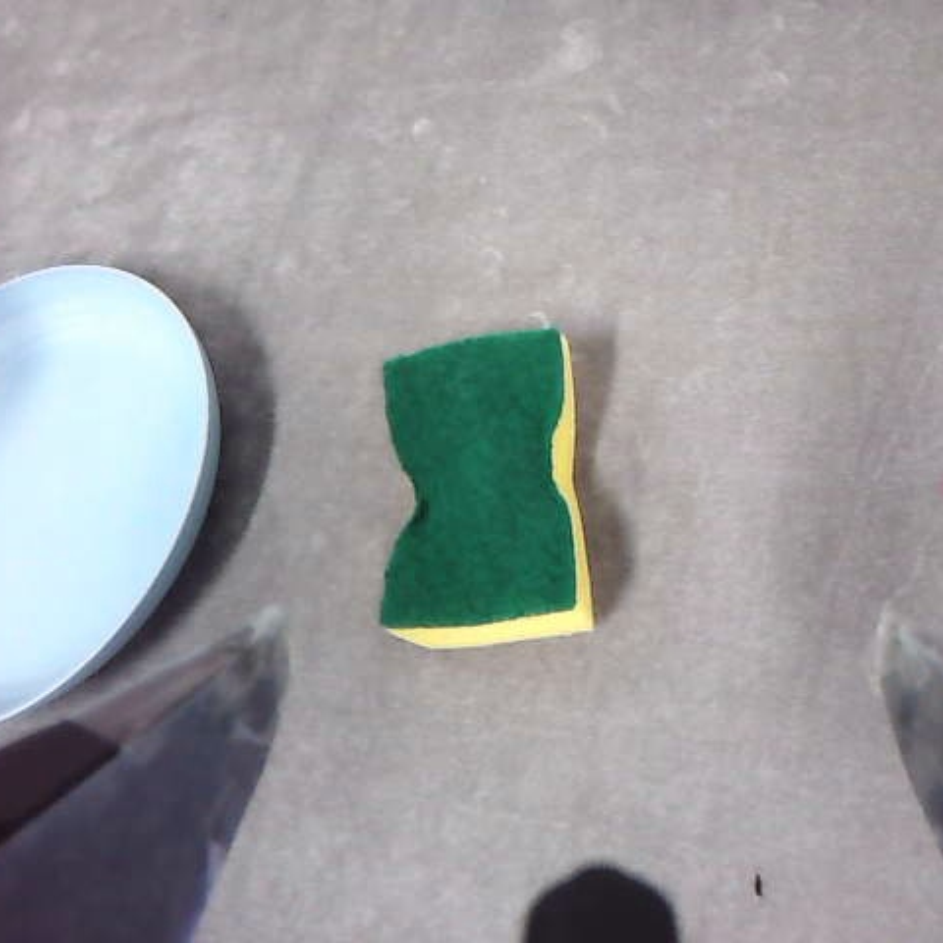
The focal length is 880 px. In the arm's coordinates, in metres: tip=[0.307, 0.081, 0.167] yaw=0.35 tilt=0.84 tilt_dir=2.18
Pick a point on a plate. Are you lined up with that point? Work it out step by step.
Plate: at (61, 494)
Where the gripper would land if lowered vertically: (720, 762)
Error right in the picture ≈ -0.269 m
Error up in the picture ≈ 0.113 m
Picture right, in the arm's axes = (cos(yaw), sin(yaw)) = (cos(0.35), sin(0.35)) = (0.939, 0.343)
Picture up, in the arm's axes = (-sin(yaw), cos(yaw)) = (-0.343, 0.939)
Move = error right × picture right + error up × picture up = -0.269 × (0.939, 0.343) + 0.113 × (-0.343, 0.939) = (-0.291, 0.014) m
New position = tip + move = (0.307, 0.081) + (-0.291, 0.014) = (0.016, 0.095) m
Length of the move = √((-0.291)² + 0.014²) = 0.291 m
Lined up (within 0.02 m)? 0.291 ≥ 0.02, so no
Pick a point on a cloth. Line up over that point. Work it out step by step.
Cloth: at (484, 490)
Where the gripper would land if lowered vertically: (720, 762)
Error right in the picture ≈ -0.066 m
Error up in the picture ≈ 0.081 m
Picture right, in the arm's axes = (cos(yaw), sin(yaw)) = (cos(0.35), sin(0.35)) = (0.939, 0.343)
Picture up, in the arm's axes = (-sin(yaw), cos(yaw)) = (-0.343, 0.939)
Move = error right × picture right + error up × picture up = -0.066 × (0.939, 0.343) + 0.081 × (-0.343, 0.939) = (-0.090, 0.053) m
New position = tip + move = (0.307, 0.081) + (-0.090, 0.053) = (0.217, 0.134) m
Length of the move = √((-0.090)² + 0.053²) = 0.104 m
Lined up already (within 0.02 m)? 0.104 ≥ 0.02, so no
